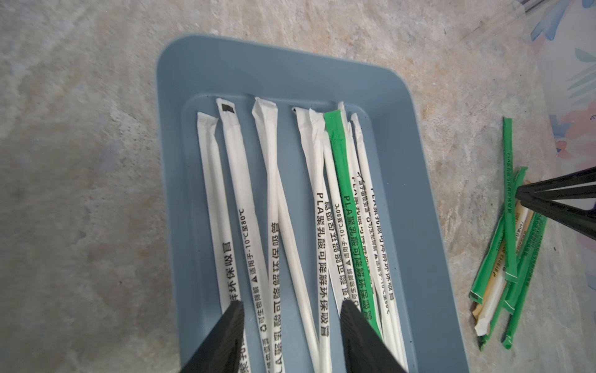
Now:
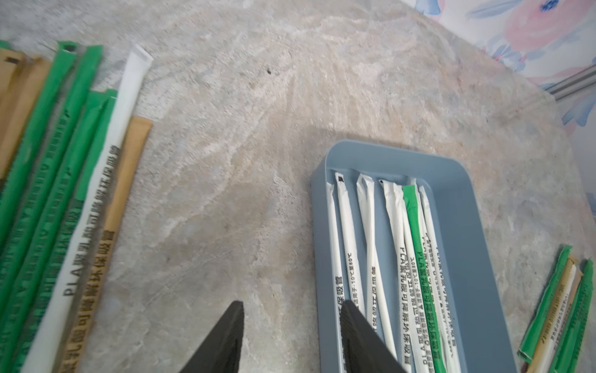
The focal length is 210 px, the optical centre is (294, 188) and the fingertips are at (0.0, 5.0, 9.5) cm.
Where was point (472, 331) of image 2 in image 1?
[415, 280]
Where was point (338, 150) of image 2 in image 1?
[199, 54]
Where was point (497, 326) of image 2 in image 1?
[439, 271]
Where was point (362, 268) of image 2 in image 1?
[262, 227]
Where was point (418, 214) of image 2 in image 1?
[346, 149]
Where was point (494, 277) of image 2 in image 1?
[439, 215]
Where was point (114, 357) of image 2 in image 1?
out of view
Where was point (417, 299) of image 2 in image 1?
[344, 254]
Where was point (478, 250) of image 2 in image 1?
[419, 185]
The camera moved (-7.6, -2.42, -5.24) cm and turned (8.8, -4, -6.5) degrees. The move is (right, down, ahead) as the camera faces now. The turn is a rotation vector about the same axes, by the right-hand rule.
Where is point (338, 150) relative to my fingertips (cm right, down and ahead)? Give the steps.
In image 1: (199, 54)
Lens distortion: small
Corrected for the turn = (199, 54) rotated by (-8.8, 4, 6.5) degrees = (235, 90)
Shift in x = 235 - 338 = -103 px
Pixels from centre = 235 - 294 = -59 px
Depth = (focal length * move right - pixels from centre * move ahead) / shift = (210 * (-7.6) - (-59) * (-5.24)) / (-103) = (-1596 - 309.16) / (-103) = -1905.16 / (-103) = 18.5 cm
Right of the camera: about 3.9 cm
Down from the camera: about -3.1 cm
Offset = (right, down, depth) - fingertips = (3.9, -3.1, 18.5) - (0.0, 5.0, 9.5) = (3.9, -8.1, 9.0) cm
Would the fingertips close on that exact spot? no
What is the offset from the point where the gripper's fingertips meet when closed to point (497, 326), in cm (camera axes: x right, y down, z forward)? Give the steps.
In image 1: (439, 271)
Lens distortion: small
Corrected for the turn = (439, 271) rotated by (-8.8, 4, 6.5) degrees = (462, 337)
Shift in x = 462 - 497 = -35 px
Pixels from centre = 462 - 294 = 168 px
Depth = (focal length * move right - pixels from centre * move ahead) / shift = (210 * (-7.6) - 168 * (-5.24)) / (-35) = (-1596 - (-880.32)) / (-35) = -715.68 / (-35) = 20.4 cm
Right of the camera: about 19.9 cm
Down from the camera: about 12.6 cm
Offset = (right, down, depth) - fingertips = (19.9, 12.6, 20.4) - (0.0, 5.0, 9.5) = (19.9, 7.6, 10.9) cm
Would the fingertips close on that exact spot? no
